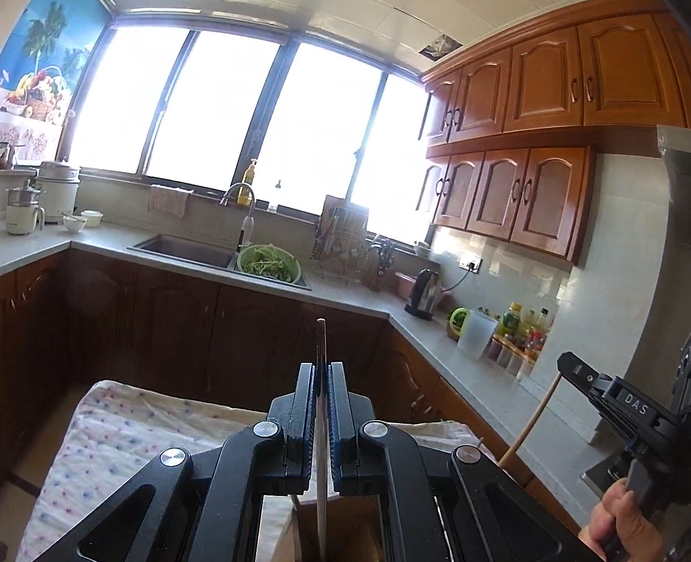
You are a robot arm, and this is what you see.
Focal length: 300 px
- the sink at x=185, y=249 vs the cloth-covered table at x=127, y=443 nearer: cloth-covered table
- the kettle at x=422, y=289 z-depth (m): 1.4
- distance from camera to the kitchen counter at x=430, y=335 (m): 1.2
